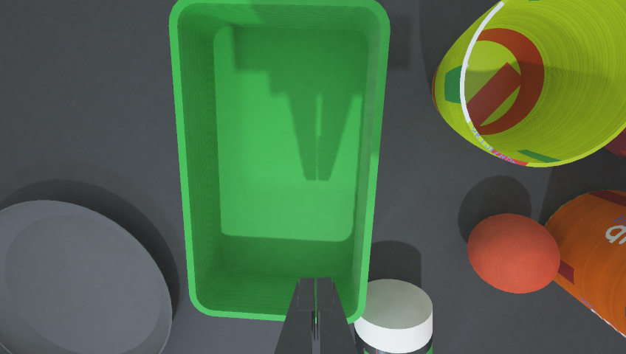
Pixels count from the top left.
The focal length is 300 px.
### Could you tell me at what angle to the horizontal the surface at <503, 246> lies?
50°.

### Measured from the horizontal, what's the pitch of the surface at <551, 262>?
27°.

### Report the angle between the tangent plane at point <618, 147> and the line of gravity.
1°.

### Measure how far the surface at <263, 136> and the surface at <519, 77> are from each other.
14.5 cm.

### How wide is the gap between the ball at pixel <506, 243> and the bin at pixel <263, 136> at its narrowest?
6.0 cm.

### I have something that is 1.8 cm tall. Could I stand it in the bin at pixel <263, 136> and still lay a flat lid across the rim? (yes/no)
Yes.

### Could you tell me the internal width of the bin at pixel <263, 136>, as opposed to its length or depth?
8.6 cm.

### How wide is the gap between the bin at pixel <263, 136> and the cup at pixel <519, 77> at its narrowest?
2.5 cm.

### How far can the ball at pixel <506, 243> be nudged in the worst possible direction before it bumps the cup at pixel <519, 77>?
4.2 cm.

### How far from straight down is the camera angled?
14°.

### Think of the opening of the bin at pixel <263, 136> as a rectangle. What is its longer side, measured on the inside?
14.9 cm.

